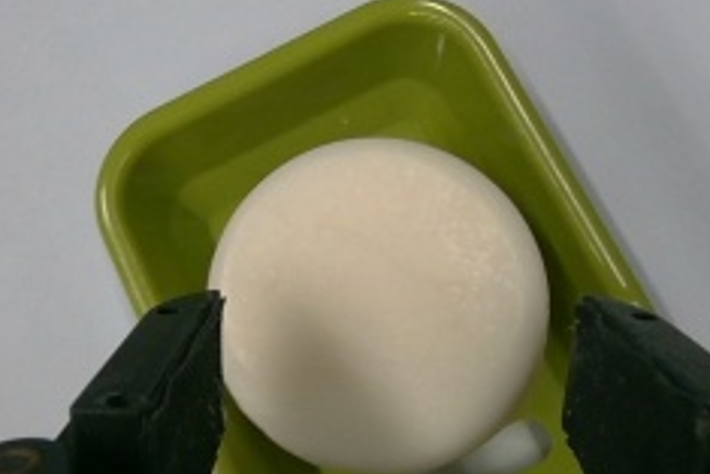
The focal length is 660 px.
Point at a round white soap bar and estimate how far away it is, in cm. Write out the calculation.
Location: (379, 270)
Opposite edges: (355, 139), (408, 473)
Apparent size = sqrt((408 - 355)^2 + (473 - 139)^2) = 338 px
True size: about 6.1 cm
Depth = focal length * true size / apparent size = 660 * 6.1 / 338 = 11.9 cm
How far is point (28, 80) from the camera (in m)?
0.187
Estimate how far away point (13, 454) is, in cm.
6.2
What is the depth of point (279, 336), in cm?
11.7
